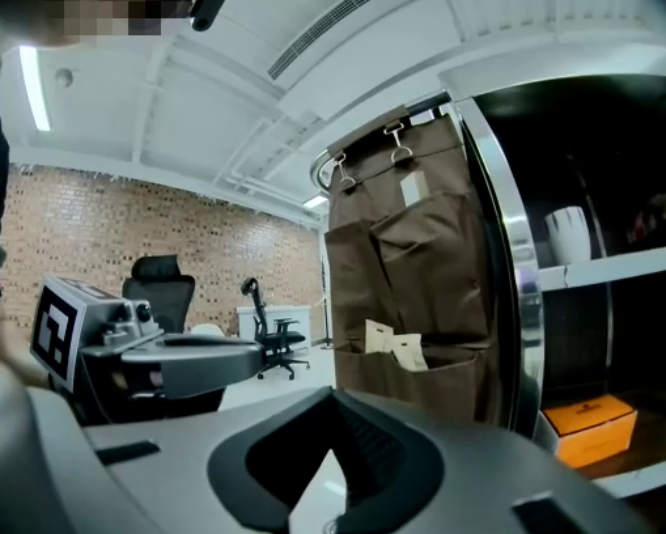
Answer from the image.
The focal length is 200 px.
Q1. Can you tell me whether the packets at pixel [385, 339] or the spot at [431, 359] is closer to the camera? Reply in plain English.
A1. Of the packets at pixel [385, 339] and the spot at [431, 359], the lower depth value goes to the spot at [431, 359].

Q2. In this picture, how far from the camera is the spot at [308, 160]? Measure in centimetres. Reply in plain English.
A2. Along the camera's viewing axis, the spot at [308, 160] is 250.4 cm out.

Q3. What's the depth of the spot at [469, 401] in this frame? Measure in centimetres. Reply in plain English.
A3. Seen from the camera, the spot at [469, 401] lies at a depth of 18.0 cm.

Q4. So how far away from us is the spot at [459, 337] in this picture? Measure in centimetres. Reply in plain English.
A4. Judging by eye, the spot at [459, 337] is 20.8 cm from the camera.

Q5. Distance of the spot at [503, 191] from the lens? Measure in centimetres. Reply in plain English.
A5. The distance from the camera to the spot at [503, 191] is 16.7 cm.

